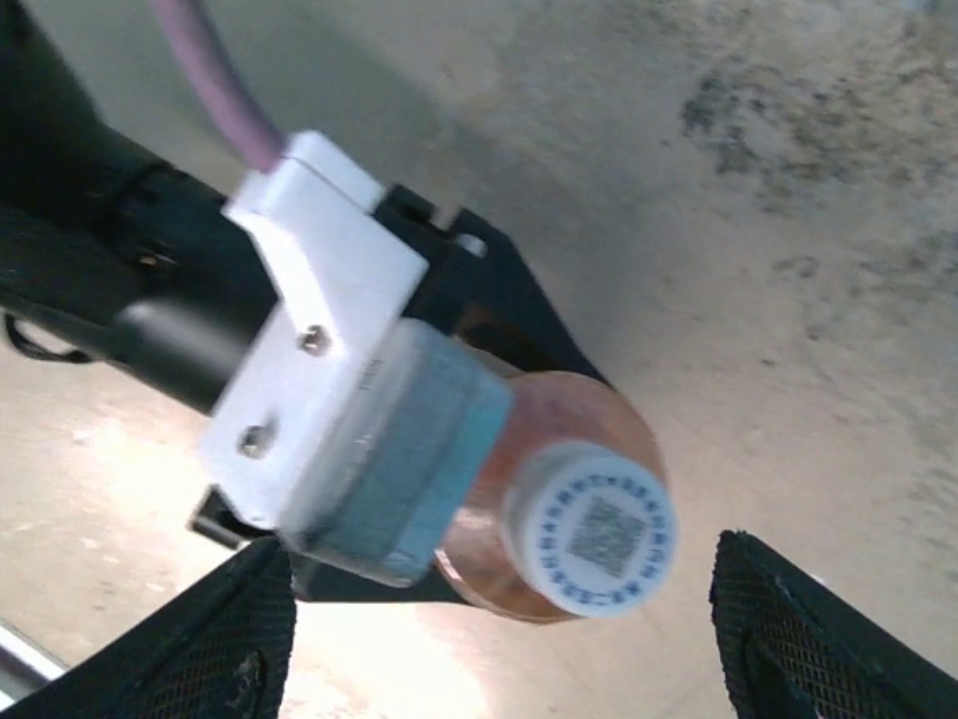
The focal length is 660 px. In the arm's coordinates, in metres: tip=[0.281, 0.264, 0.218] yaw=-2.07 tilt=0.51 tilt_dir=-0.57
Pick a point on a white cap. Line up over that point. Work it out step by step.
White cap: pixel (588, 527)
Spot straight below the gripper: (501, 544)
Offset right in the image: about 0.014 m
Offset up in the image: about 0.003 m
Image right, in the arm's axes = (cos(yaw), sin(yaw)) = (cos(-2.07), sin(-2.07)) = (-0.479, -0.878)
Image up, in the arm's axes = (-sin(yaw), cos(yaw)) = (0.878, -0.479)
Move = offset right * image right + offset up * image up = 0.014 * (-0.479, -0.878) + 0.003 * (0.878, -0.479) = (-0.004, -0.014) m
New position = tip + move = (0.281, 0.264) + (-0.004, -0.014) = (0.277, 0.250) m
Length of the move = sqrt((-0.004)^2 + (-0.014)^2) = 0.015 m
Lined up to begin with (within 0.02 m)? 0.015 < 0.02, so yes
